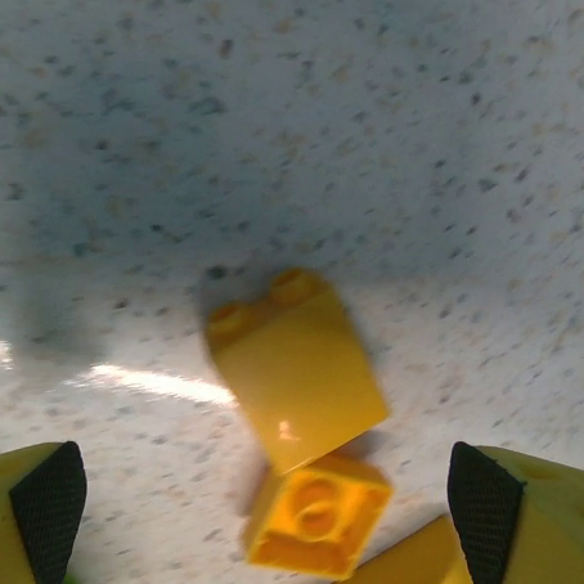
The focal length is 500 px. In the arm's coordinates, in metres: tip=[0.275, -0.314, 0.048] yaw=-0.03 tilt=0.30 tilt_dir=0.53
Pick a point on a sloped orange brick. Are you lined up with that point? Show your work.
Sloped orange brick: at (292, 371)
Where the gripper would land: (243, 411)
Gap right in the image ≈ 0.011 m
Gap up in the image ≈ 0.009 m
Image right, in the arm's axes = (cos(yaw), sin(yaw)) = (cos(-0.03), sin(-0.03)) = (1.000, -0.030)
Image up, in the arm's axes = (-sin(yaw), cos(yaw)) = (0.030, 1.000)
Move = gap right × image right + gap up × image up = 0.011 × (1.000, -0.030) + 0.009 × (0.030, 1.000) = (0.011, 0.009) m
New position = tip + move = (0.275, -0.314) + (0.011, 0.009) = (0.286, -0.305) m
Length of the move = √(0.011² + 0.009²) = 0.014 m
Lined up (within 0.02 m)? 0.014 < 0.02, so yes
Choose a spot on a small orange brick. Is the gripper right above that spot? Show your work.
Small orange brick: at (318, 520)
Where the gripper would land: (243, 411)
Gap right in the image ≈ 0.021 m
Gap up in the image ≈ -0.041 m
Image right, in the arm's axes = (cos(yaw), sin(yaw)) = (cos(-0.03), sin(-0.03)) = (1.000, -0.030)
Image up, in the arm's axes = (-sin(yaw), cos(yaw)) = (0.030, 1.000)
Move = gap right × image right + gap up × image up = 0.021 × (1.000, -0.030) + (-0.041) × (0.030, 1.000) = (0.020, -0.042) m
New position = tip + move = (0.275, -0.314) + (0.020, -0.042) = (0.295, -0.356) m
Length of the move = √(0.020² + (-0.042)²) = 0.047 m
Lined up (within 0.02 m)? 0.047 ≥ 0.02, so no
